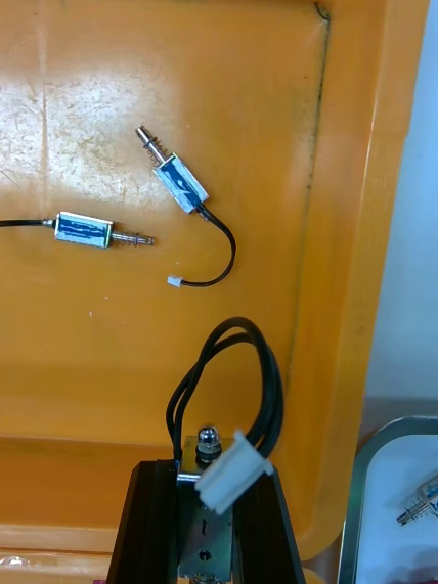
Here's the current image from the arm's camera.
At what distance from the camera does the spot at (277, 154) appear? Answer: Roughly 229 mm from the viewpoint.
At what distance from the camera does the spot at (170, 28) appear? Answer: Roughly 211 mm from the viewpoint.
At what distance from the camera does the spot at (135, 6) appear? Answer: Roughly 208 mm from the viewpoint.
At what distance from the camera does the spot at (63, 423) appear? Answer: Roughly 262 mm from the viewpoint.
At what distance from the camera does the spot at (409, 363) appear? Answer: Roughly 263 mm from the viewpoint.
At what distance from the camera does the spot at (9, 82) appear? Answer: Roughly 213 mm from the viewpoint.
